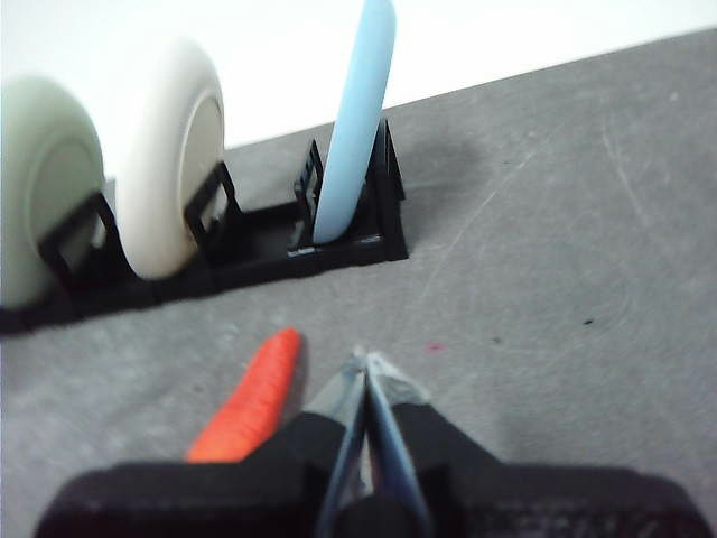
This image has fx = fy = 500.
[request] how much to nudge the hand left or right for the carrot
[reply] Left: 6.0 cm.
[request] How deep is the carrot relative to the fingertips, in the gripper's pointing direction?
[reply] 9.5 cm.
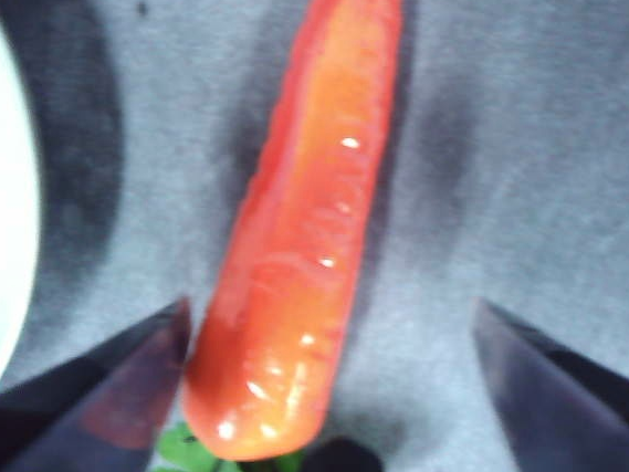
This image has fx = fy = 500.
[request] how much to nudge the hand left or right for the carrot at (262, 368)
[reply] Left: 1.7 cm.
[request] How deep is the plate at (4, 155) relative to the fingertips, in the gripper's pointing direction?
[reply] 2.4 cm.
